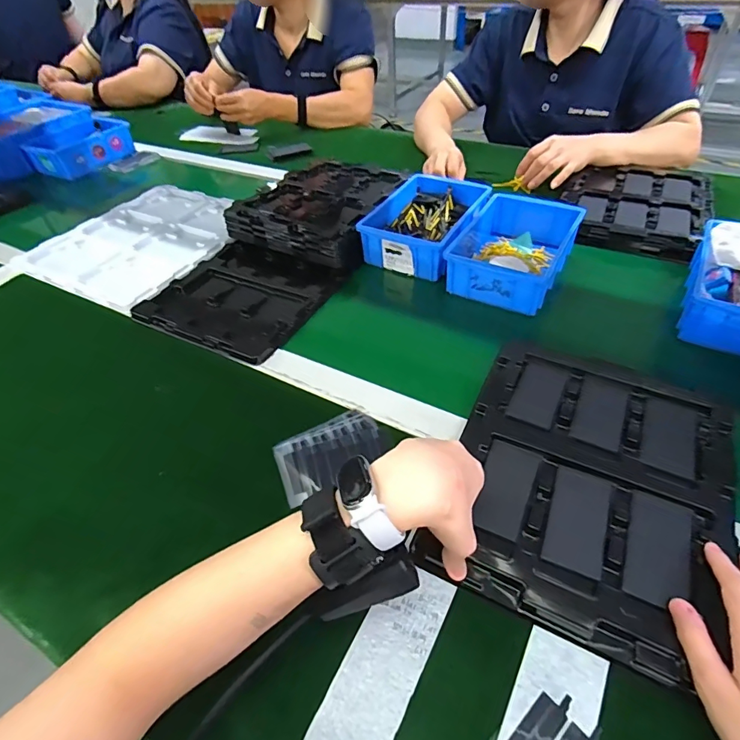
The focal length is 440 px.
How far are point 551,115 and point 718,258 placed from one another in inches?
22.28

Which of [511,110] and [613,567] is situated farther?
[511,110]

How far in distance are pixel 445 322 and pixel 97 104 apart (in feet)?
4.490

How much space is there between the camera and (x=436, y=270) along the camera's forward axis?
2.060 feet

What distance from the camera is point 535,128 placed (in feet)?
3.244

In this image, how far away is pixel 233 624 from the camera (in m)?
0.267

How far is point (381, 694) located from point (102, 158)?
4.032ft

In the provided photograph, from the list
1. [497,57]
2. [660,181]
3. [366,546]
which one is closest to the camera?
[366,546]

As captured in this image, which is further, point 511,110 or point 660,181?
point 511,110

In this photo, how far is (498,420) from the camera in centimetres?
43.4

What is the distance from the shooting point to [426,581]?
0.354 meters

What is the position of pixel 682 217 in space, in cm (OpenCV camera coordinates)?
(48.4, -23.7, 68.5)

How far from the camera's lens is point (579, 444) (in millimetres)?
412

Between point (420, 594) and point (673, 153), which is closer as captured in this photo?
point (420, 594)

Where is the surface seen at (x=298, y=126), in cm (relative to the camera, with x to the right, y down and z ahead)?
(-18.7, -63.4, 115.2)

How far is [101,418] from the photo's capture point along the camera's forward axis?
629mm

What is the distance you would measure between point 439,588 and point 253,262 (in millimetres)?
551

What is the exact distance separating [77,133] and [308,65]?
2.076 ft

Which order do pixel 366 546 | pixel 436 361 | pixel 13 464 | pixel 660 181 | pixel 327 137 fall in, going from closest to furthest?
pixel 366 546 < pixel 13 464 < pixel 436 361 < pixel 660 181 < pixel 327 137

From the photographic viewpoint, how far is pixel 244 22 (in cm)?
125.5

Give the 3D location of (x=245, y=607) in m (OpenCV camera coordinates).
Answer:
(-0.075, 0.143, 0.266)

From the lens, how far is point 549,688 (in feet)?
0.981

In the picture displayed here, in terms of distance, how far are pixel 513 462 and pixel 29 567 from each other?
1.460 ft
